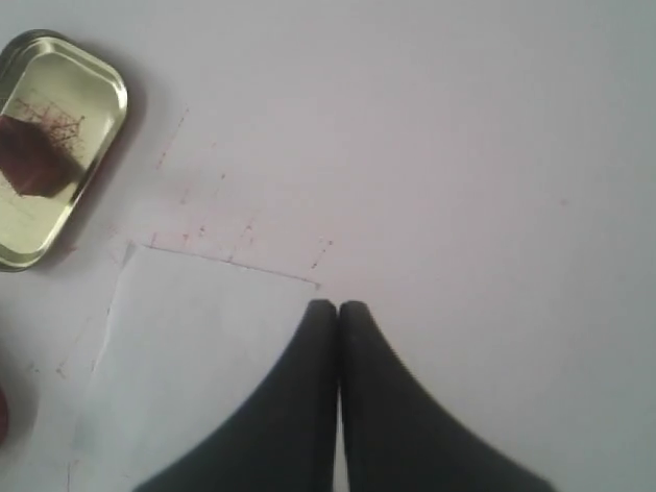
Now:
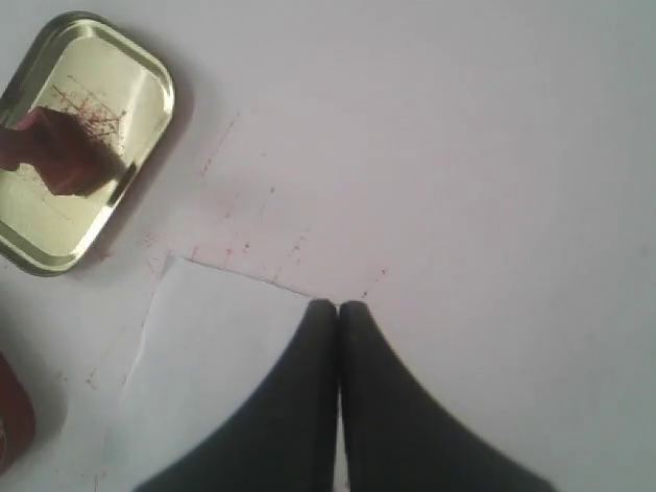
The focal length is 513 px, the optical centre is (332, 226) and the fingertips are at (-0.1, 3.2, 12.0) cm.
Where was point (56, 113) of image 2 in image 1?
[21, 122]
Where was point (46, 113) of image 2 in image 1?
[11, 122]
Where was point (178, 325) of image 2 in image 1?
[142, 310]
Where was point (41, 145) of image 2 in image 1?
[5, 149]
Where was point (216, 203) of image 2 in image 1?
[172, 192]
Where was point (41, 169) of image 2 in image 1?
[8, 172]
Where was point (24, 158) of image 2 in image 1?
out of view
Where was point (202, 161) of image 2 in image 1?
[157, 155]
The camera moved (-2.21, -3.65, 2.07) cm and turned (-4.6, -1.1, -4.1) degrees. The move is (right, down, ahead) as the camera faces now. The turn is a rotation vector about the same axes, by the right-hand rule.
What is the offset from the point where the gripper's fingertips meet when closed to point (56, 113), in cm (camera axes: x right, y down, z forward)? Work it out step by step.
In image 1: (21, 122)
Lens distortion: small
With the camera's turn undone = (21, 122) rotated by (4.6, 1.1, 4.1) degrees = (38, 58)
Disparity in y = 58 − 113 = -55 px
Pixels from centre = 58 − 226 = -168 px
Depth = (focal length × move down − pixels from centre × move ahead) / disparity = (513 × (-3.65) − (-168) × 2.07) / (-55) = (-1872.45 − (-347.76)) / (-55) = -1524.69 / (-55) = 27.7 cm
Right of the camera ≈ -14.8 cm
Down from the camera ≈ -6.0 cm
From the fingertips = (right, down, depth) − fingertips = (-14.8, -6.0, 27.7) − (-0.1, 3.2, 12.0) = (-14.7, -9.2, 15.7) cm
Would closing now pinch that exact spot? no
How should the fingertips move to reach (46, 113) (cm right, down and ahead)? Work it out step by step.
In image 1: (11, 122)
Lens distortion: small
With the camera's turn undone = (11, 122) rotated by (4.6, 1.1, 4.1) degrees = (28, 57)
Disparity in y = 57 − 113 = -56 px
Pixels from centre = 57 − 226 = -169 px
Depth = (focal length × move down − pixels from centre × move ahead) / disparity = (513 × (-3.65) − (-169) × 2.07) / (-56) = (-1872.45 − (-349.83)) / (-56) = -1522.62 / (-56) = 27.2 cm
Right of the camera ≈ -15.0 cm
Down from the camera ≈ -5.9 cm
From the fingertips = (right, down, depth) − fingertips = (-15.0, -5.9, 27.2) − (-0.1, 3.2, 12.0) = (-14.9, -9.1, 15.2) cm
Would closing now pinch that exact spot? no
